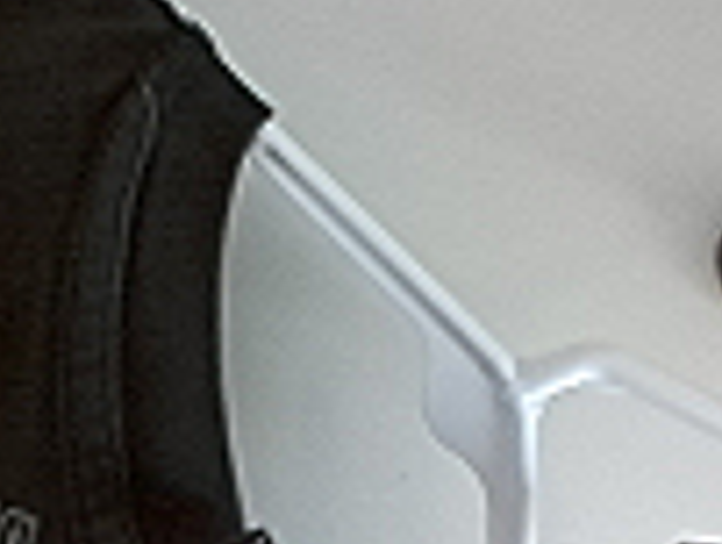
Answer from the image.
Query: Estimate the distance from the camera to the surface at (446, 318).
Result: Roughly 19.2 cm.
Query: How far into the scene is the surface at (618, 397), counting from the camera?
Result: I'd say 18.7 cm.
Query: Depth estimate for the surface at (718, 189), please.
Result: I'd estimate 19.8 cm.
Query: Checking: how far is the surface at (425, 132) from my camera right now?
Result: Approximately 20.5 cm.
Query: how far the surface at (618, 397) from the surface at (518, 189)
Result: Roughly 6.8 cm.
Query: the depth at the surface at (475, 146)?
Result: I'd say 20.3 cm.
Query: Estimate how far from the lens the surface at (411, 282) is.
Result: Maybe 19.4 cm.
